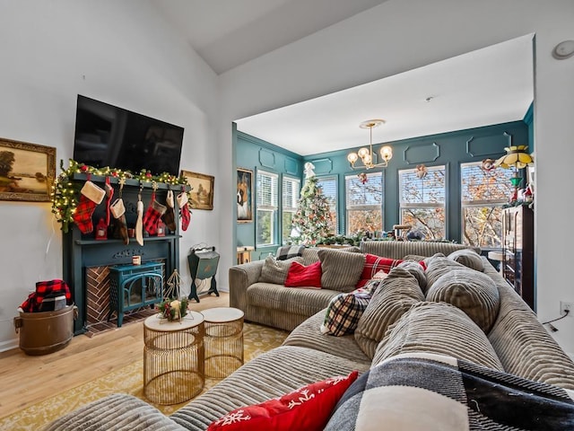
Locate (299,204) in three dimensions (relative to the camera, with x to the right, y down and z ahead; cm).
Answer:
(27, -25, 661)

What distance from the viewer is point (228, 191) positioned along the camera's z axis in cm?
473

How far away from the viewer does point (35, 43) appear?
2.89 meters

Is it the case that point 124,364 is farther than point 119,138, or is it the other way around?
point 119,138

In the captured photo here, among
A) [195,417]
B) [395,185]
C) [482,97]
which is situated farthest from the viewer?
[395,185]

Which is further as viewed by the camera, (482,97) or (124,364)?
(482,97)

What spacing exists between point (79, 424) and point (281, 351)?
0.94 metres

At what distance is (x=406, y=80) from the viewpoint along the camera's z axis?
11.1ft

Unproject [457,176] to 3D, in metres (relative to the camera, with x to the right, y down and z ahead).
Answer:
(3.09, -0.71, 5.27)

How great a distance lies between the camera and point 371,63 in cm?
336

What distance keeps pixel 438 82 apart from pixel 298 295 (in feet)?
9.68

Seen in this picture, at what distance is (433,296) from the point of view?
1.26 meters

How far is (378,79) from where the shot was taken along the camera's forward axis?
333 cm

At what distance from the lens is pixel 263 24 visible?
381 cm

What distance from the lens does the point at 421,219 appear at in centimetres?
565

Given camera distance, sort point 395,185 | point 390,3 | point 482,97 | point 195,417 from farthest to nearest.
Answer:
point 395,185 > point 482,97 > point 390,3 > point 195,417

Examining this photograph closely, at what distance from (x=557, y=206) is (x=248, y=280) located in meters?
2.95

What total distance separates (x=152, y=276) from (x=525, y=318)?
3.51 metres

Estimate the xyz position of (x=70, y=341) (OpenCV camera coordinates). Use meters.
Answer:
(-2.09, 1.22, 2.82)

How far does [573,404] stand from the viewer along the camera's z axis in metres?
0.49

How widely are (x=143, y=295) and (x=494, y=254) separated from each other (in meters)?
4.85

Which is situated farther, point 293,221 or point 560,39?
point 293,221

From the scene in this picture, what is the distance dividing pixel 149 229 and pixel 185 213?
540 millimetres
